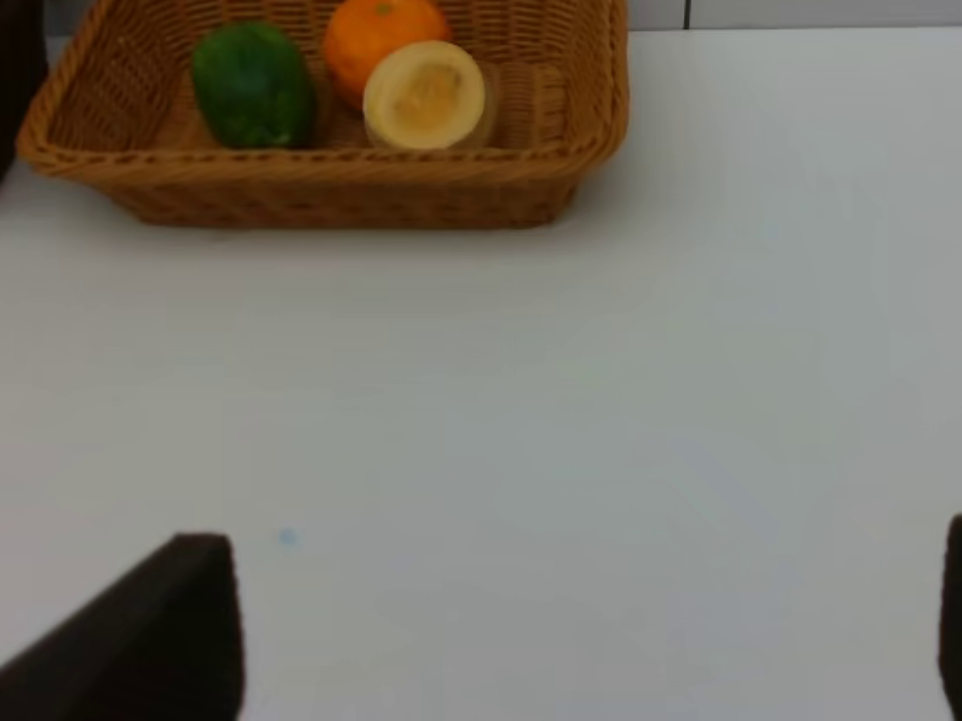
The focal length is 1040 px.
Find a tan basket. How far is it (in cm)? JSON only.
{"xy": [346, 195], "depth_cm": 50.1}
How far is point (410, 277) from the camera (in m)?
0.511
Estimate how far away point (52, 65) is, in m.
0.643
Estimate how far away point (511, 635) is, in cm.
37.9
